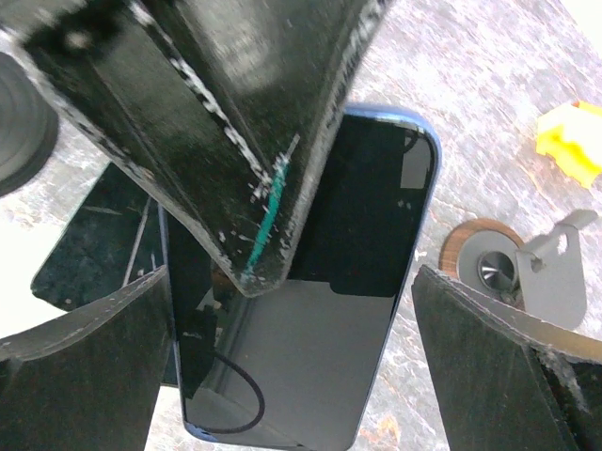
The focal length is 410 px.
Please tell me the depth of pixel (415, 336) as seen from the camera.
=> Approx. 331 mm.
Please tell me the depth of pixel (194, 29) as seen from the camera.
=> Approx. 76 mm.
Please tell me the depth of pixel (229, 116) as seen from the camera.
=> Approx. 85 mm.
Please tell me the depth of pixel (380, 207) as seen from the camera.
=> Approx. 108 mm.
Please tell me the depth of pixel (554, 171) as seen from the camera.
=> Approx. 399 mm.
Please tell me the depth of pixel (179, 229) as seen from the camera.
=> Approx. 116 mm.
